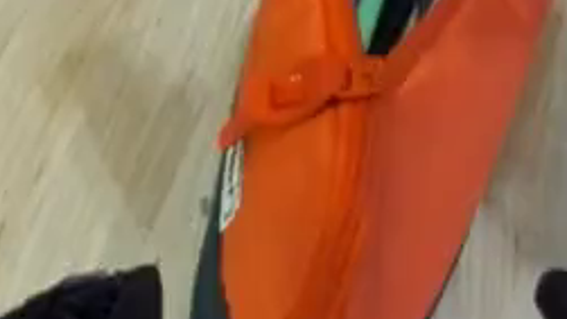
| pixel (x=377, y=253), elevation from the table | 70 mm. |
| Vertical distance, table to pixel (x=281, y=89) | 91 mm. |
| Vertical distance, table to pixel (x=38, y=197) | 0 mm. |
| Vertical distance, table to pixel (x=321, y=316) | 60 mm. |
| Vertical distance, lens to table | 285 mm. |
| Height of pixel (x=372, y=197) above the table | 83 mm. |
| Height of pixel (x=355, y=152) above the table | 92 mm. |
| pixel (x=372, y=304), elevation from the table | 58 mm. |
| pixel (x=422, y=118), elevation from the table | 80 mm. |
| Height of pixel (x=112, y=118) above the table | 0 mm. |
